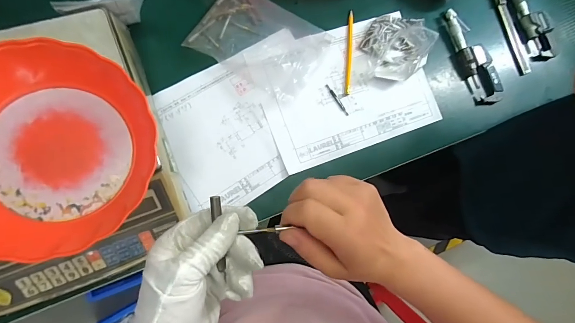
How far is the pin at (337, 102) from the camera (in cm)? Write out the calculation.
Edge pixels: (326, 84), (347, 115)
True span across the line of sight ≈ 6.4 cm
Apparent span = √((347 - 326)² + (115 - 84)²) = 37 px
Focal length ≈ 330 px
Depth = focal length · true span / apparent span = 330 · 6.4 / 37 = 57.1 cm
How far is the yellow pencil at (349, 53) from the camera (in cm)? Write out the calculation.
Edge pixels: (351, 10), (347, 95)
True span across the line of sight ≈ 14.7 cm
Apparent span = √((351 - 347)² + (95 - 10)²) = 85 px
Depth = focal length · true span / apparent span = 330 · 14.7 / 85 = 57.1 cm
